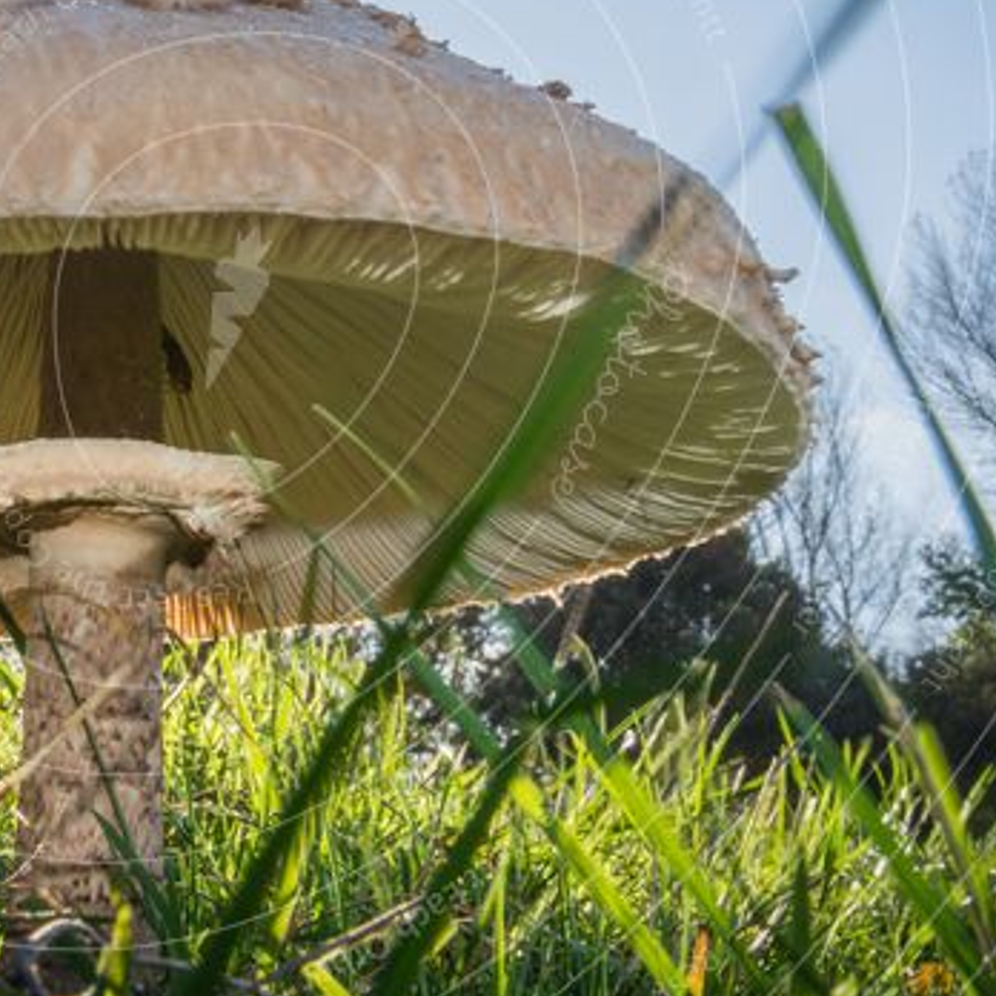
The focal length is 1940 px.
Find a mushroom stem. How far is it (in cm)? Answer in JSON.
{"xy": [98, 633], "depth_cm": 28.5}
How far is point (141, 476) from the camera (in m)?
0.284
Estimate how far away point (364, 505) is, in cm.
37.4
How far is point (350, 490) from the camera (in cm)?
37.6
